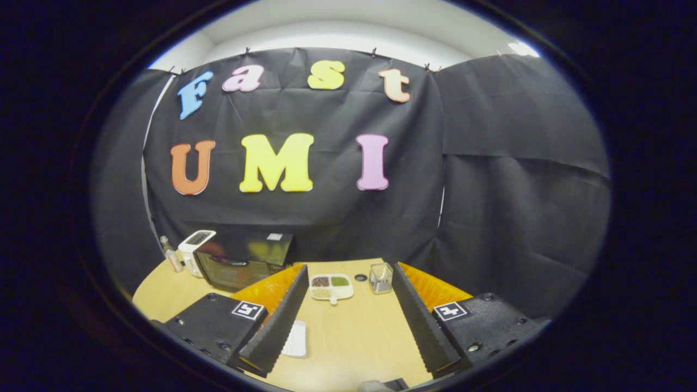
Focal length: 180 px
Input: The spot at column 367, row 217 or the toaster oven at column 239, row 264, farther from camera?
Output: The spot at column 367, row 217
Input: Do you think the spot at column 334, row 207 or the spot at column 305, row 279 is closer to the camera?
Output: The spot at column 305, row 279
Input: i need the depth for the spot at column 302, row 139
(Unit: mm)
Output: 757 millimeters
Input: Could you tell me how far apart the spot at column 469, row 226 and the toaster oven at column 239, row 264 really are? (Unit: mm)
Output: 949 millimeters
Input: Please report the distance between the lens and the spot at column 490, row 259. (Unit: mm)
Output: 555 millimeters
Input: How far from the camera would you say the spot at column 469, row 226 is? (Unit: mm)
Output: 706 millimeters
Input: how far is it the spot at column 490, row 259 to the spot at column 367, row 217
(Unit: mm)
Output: 666 millimeters
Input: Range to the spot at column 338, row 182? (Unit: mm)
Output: 813 millimeters
